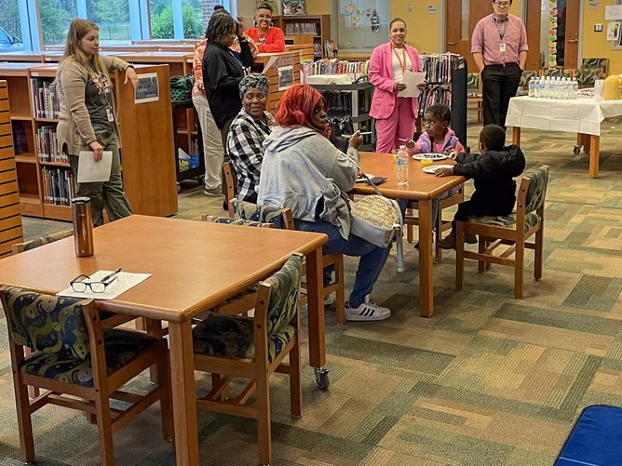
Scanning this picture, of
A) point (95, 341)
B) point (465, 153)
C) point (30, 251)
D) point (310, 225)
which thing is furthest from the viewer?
point (465, 153)

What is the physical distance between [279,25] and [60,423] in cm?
1198

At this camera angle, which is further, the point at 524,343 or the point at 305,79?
the point at 305,79

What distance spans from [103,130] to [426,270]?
2.22 metres

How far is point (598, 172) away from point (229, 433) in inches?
226

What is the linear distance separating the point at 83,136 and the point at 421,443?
9.35 ft

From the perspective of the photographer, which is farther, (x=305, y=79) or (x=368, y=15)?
(x=368, y=15)

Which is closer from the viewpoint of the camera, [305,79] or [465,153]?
[465,153]

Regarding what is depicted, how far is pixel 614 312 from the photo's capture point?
14.3 feet

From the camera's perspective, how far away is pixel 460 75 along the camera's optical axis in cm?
874

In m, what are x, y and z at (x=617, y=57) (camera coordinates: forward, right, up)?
(12.20, 4.55, 2.61)

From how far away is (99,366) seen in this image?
265cm

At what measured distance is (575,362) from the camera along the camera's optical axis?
3.76m

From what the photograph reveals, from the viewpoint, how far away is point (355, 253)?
4151 mm

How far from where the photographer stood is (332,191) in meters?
3.82

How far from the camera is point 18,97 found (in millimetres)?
6610

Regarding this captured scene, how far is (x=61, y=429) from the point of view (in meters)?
3.27

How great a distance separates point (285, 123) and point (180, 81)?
3.98 meters

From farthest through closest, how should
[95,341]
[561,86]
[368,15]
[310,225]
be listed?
[368,15] > [561,86] > [310,225] > [95,341]

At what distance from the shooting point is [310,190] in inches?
150

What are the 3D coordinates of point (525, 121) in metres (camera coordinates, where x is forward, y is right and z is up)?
(7.98, 2.08, 1.09)

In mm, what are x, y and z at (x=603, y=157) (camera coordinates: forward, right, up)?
(8769, 3108, 804)

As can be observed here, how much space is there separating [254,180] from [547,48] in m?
9.62
